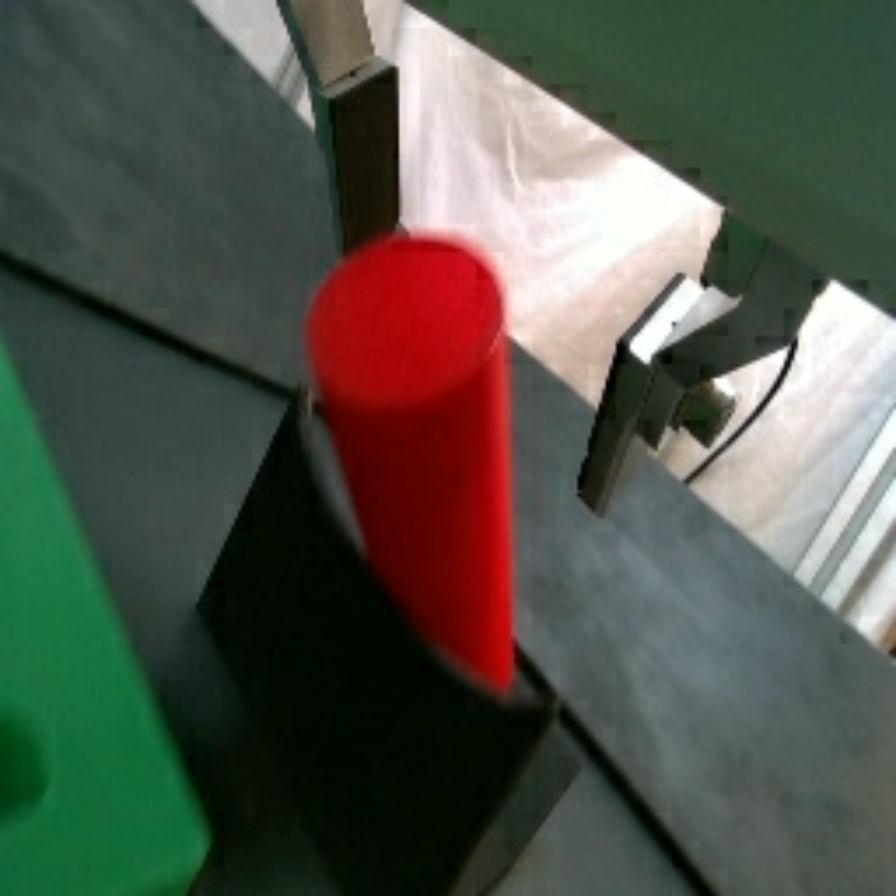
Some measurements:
If I'm looking through this camera, how far away is the red cylinder? Round it. Answer: ~5 in.
